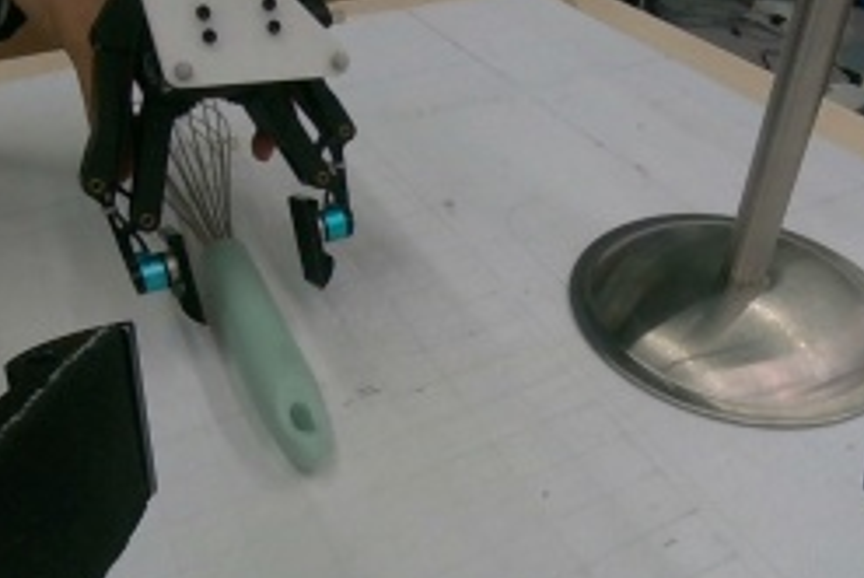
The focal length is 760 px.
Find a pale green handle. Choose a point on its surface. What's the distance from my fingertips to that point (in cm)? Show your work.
Where the fingertips would meet: pixel (486, 362), depth ≈ 11.2 cm
Pale green handle: pixel (243, 317), depth ≈ 30.9 cm
Ahead = object depth − fingertip depth = 30.9 − 11.2 = 19.7 cm
Right of the fingertips ≈ -8.3 cm
Down from the fingertips ≈ -0.7 cm
Distance = √(ahead² + right² + down²) = √(19.7² + (-8.3)² + (-0.7)²) = 21.4 cm
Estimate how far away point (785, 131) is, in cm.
28.5
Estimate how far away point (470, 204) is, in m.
0.42
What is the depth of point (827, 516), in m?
0.26
